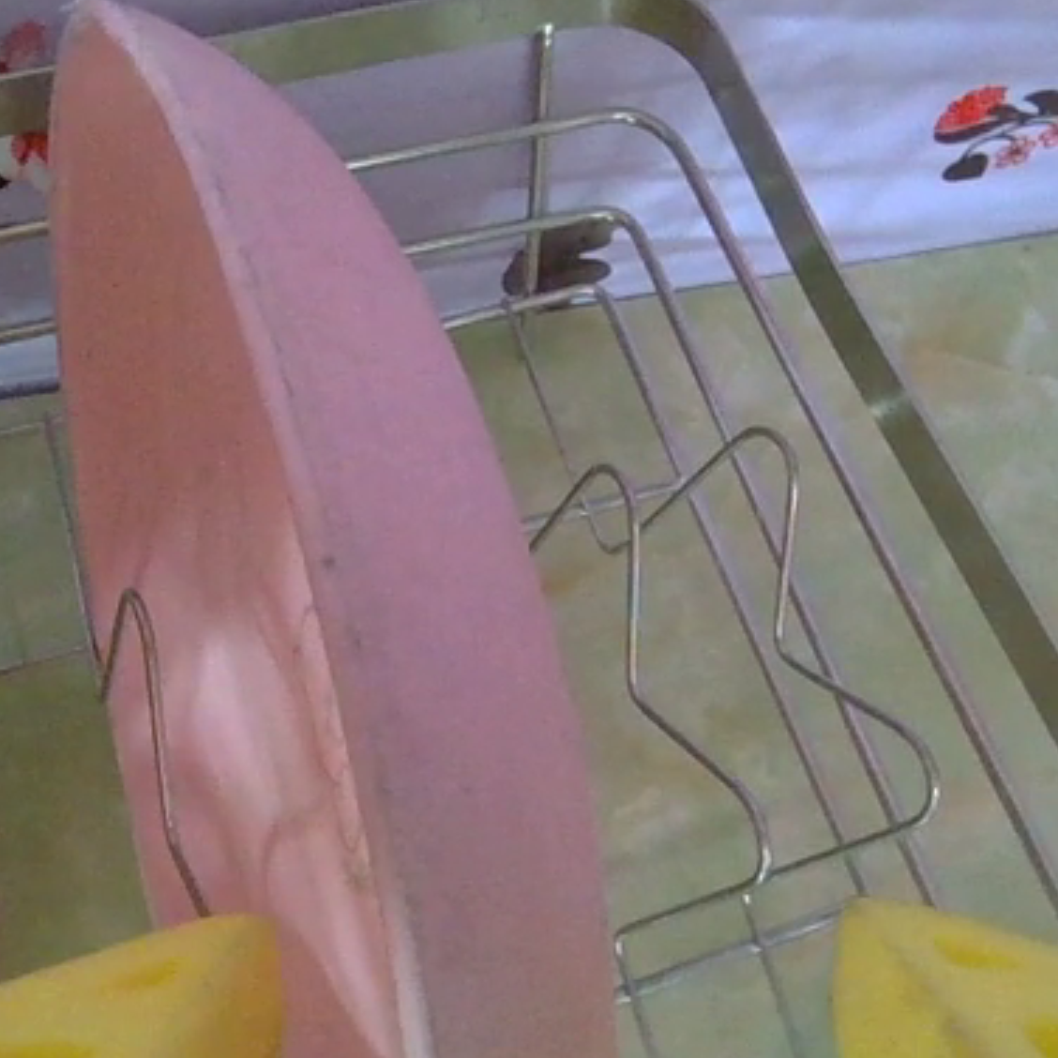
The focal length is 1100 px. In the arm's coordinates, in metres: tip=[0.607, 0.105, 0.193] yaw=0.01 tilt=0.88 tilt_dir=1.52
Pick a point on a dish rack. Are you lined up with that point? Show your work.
Dish rack: at (733, 493)
Where the gripper would land if lowered straight down: (557, 960)
Error right in the picture ≈ 0.065 m
Error up in the picture ≈ 0.134 m
Picture right, in the arm's axes = (cos(yaw), sin(yaw)) = (cos(0.01), sin(0.01)) = (1.000, 0.010)
Picture up, in the arm's axes = (-sin(yaw), cos(yaw)) = (-0.010, 1.000)
Move = error right × picture right + error up × picture up = 0.065 × (1.000, 0.010) + 0.134 × (-0.010, 1.000) = (0.064, 0.135) m
Target = tip + move = (0.607, 0.105) + (0.064, 0.135) = (0.671, 0.240) m
Length of the move = √(0.064² + 0.135²) = 0.149 m
Lined up (within 0.02 m)? 0.149 ≥ 0.02, so no
